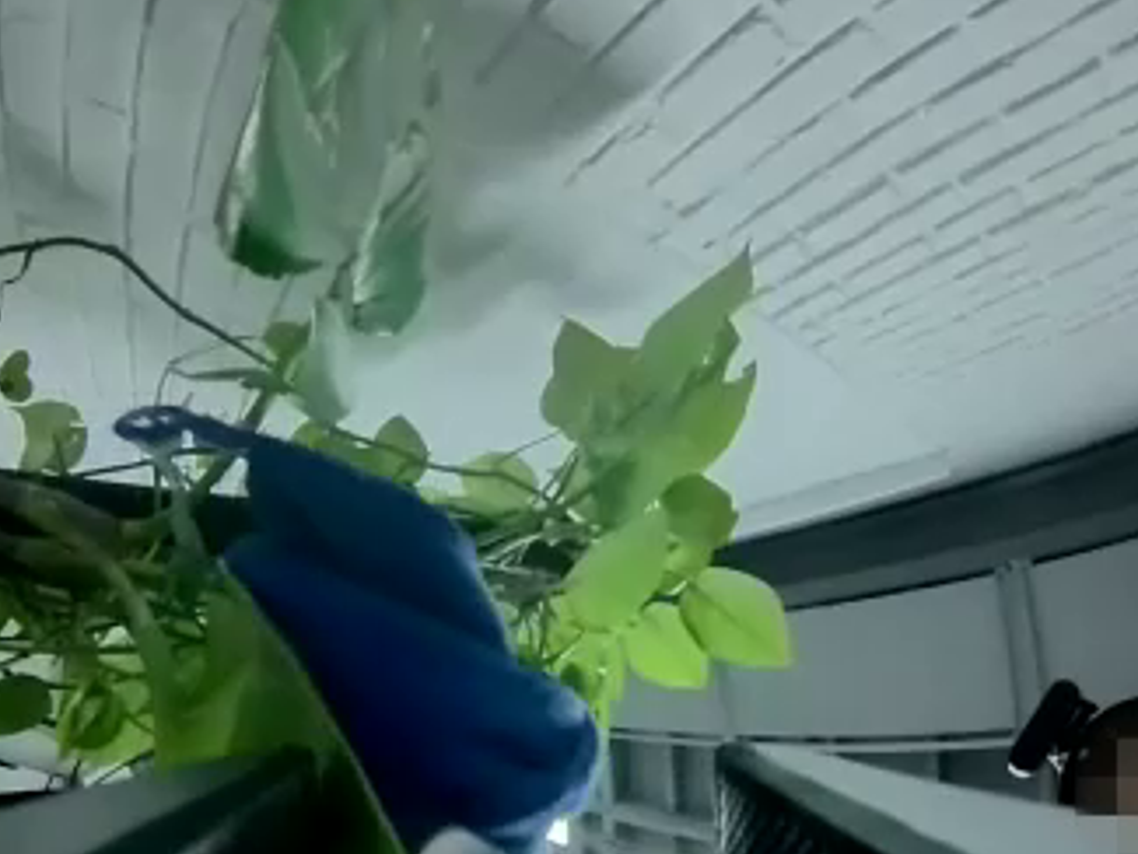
> Can you estimate how wide the broad green leaf at (x=737, y=617) actually is? Report lengths in mm.
128
